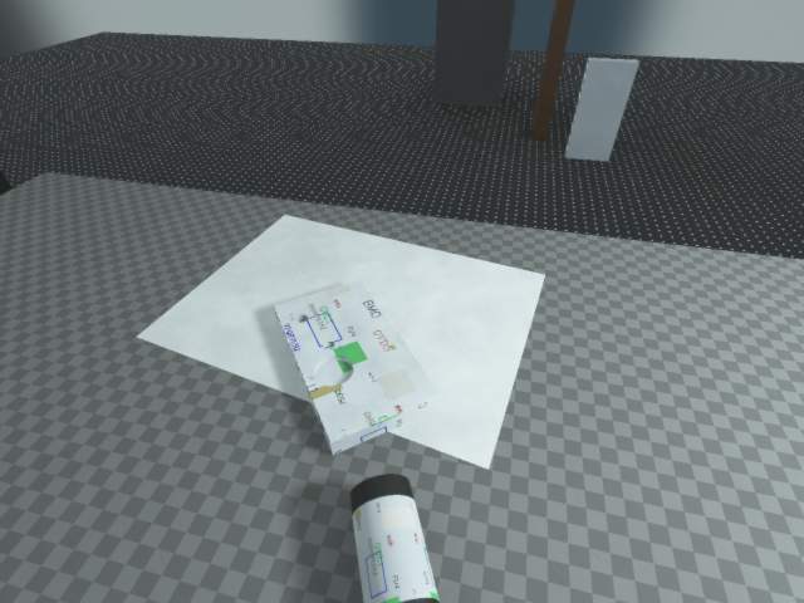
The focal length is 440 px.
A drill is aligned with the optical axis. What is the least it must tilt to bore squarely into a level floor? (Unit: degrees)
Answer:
49 degrees
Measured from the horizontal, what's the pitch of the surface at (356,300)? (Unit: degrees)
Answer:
0 degrees
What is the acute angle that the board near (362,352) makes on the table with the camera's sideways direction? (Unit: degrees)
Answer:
64 degrees
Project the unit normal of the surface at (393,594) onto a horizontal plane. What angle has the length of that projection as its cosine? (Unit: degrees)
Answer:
78 degrees
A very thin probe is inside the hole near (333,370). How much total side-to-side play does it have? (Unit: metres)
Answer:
0.04 meters
